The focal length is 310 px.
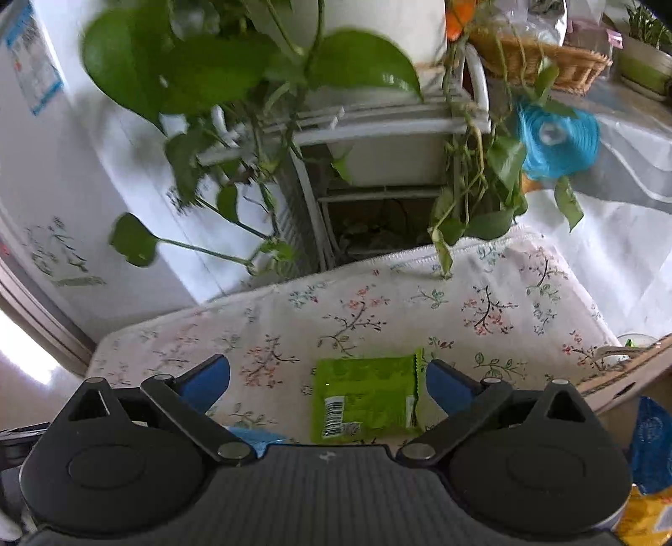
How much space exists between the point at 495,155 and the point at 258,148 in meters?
0.165

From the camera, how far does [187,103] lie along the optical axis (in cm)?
12.9

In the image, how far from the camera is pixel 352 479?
4.9 cm

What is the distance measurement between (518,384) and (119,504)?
0.780 feet

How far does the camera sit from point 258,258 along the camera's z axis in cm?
27.6

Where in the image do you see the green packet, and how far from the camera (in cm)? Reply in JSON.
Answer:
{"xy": [366, 398], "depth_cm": 20.6}

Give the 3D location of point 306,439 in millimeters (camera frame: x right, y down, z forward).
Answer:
(-15, 110, 206)

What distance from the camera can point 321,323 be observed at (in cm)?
28.0

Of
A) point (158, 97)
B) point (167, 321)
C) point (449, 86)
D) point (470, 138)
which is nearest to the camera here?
point (158, 97)

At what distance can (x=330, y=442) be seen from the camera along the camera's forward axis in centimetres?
19.3

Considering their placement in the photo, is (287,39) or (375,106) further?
(375,106)

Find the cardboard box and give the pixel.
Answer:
[626, 370]

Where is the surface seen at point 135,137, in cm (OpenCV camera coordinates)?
(-17.5, -13.7, 22.2)

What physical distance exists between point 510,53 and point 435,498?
0.355 m

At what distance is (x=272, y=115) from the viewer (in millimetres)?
200

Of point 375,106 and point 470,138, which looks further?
point 375,106

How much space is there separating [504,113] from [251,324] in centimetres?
32.0

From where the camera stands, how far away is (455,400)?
9.7 cm

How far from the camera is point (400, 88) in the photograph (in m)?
0.138
